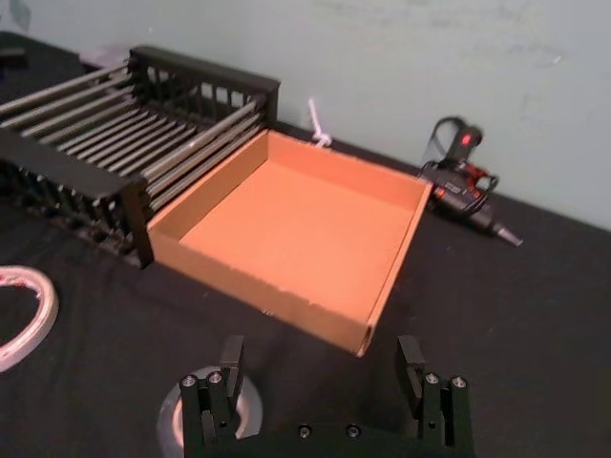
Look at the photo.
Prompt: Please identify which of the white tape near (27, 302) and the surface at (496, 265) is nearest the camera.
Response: The white tape near (27, 302) is closer to the camera.

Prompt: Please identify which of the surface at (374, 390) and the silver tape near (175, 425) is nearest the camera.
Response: The silver tape near (175, 425) is closer to the camera.

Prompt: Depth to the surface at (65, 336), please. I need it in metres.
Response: I'd estimate 0.273 metres.

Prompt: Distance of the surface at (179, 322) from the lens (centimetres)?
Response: 29.0 centimetres or so.

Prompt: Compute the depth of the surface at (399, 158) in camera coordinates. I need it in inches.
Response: Somewhere near 20.0 inches.

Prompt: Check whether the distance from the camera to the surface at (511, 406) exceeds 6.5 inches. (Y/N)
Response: Y

